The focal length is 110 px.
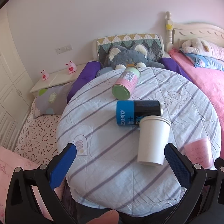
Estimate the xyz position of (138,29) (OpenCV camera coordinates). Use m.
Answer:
(0.272, -0.934, 0.902)

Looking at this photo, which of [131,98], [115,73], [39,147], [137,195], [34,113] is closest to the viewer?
[137,195]

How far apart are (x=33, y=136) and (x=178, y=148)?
1.234 metres

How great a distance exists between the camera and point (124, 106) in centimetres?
25.1

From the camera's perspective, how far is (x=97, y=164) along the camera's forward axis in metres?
0.227

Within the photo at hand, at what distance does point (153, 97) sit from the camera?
337 millimetres

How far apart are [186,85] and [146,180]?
38.1 cm

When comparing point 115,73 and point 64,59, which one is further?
point 64,59

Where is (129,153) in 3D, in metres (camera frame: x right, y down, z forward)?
(0.039, 0.097, 0.231)

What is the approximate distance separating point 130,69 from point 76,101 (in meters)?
0.237

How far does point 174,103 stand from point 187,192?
0.318 metres

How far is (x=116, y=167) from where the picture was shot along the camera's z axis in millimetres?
214

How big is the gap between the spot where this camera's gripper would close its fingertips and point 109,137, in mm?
142

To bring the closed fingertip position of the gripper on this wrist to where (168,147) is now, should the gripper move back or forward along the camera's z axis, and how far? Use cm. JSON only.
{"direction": "back", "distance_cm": 3.4}

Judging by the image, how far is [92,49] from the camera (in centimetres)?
99.2

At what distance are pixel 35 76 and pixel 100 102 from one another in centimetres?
184.5

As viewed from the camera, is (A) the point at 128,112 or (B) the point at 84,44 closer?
(A) the point at 128,112

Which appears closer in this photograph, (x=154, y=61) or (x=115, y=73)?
(x=115, y=73)

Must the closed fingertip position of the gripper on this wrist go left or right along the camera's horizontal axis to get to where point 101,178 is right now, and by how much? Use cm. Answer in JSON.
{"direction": "left", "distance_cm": 3.5}

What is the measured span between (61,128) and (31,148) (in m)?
0.871

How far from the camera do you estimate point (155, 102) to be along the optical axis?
0.803 ft

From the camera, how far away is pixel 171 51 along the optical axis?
3.105 ft

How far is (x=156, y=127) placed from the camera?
19.5 centimetres

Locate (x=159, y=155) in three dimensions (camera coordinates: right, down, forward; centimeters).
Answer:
(8.8, 8.4, 17.5)

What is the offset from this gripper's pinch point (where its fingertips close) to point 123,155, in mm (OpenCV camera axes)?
(16, 63, 102)

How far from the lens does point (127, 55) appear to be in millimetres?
855

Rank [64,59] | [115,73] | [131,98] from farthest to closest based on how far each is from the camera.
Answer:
[64,59] → [115,73] → [131,98]
